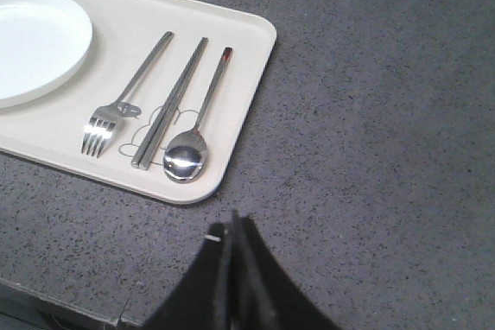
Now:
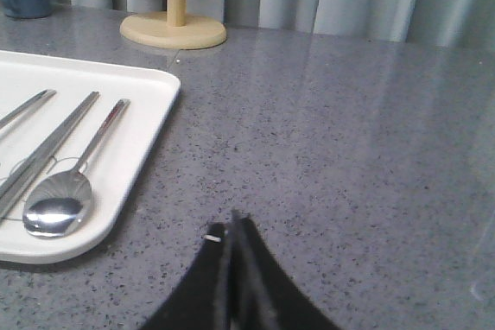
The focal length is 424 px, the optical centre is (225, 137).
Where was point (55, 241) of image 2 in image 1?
[184, 185]
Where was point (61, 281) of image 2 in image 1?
[189, 215]
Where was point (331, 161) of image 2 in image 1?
[394, 134]
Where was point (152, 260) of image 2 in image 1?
[245, 208]
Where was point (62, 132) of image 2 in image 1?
[182, 83]
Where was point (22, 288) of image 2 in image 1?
[166, 217]
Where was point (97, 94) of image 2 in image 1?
[206, 40]
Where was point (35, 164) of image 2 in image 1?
[167, 116]
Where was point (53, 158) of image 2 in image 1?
[178, 109]
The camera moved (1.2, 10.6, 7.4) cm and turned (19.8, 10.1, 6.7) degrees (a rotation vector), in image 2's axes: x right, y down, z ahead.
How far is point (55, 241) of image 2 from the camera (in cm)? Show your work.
Match in image 1: (184, 185)
Lens distortion: small
Corrected for the turn = (184, 185) rotated by (-19.8, -10.1, -6.7) degrees = (113, 361)
Parallax in y = 361 - 241 = 120 px
Pixels from centre = 361 - 137 = 224 px
Depth = (focal length · move down - pixels from centre · move ahead) / parallax = (424 · 10.6 - 224 · 7.4) / 120 = (4494.4 - 1657.6) / 120 = 2836.8 / 120 = 23.6 cm
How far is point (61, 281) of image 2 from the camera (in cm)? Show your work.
Match in image 1: (189, 215)
Lens distortion: small
Corrected for the turn = (189, 215) rotated by (-19.8, -10.1, -6.7) degrees = (121, 399)
Parallax in y = 399 - 281 = 118 px
Pixels from centre = 399 - 137 = 262 px
Depth = (focal length · move down - pixels from centre · move ahead) / parallax = (424 · 10.6 - 262 · 7.4) / 118 = (4494.4 - 1938.8) / 118 = 2555.6 / 118 = 21.7 cm
